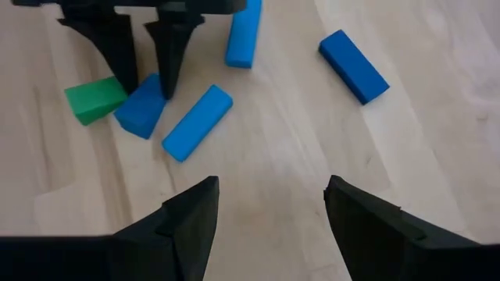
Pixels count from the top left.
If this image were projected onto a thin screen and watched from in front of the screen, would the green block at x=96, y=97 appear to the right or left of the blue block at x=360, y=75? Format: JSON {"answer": "left"}
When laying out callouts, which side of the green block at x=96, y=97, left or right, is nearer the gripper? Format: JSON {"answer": "right"}
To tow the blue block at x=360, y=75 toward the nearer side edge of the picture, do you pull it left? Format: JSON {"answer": "no"}
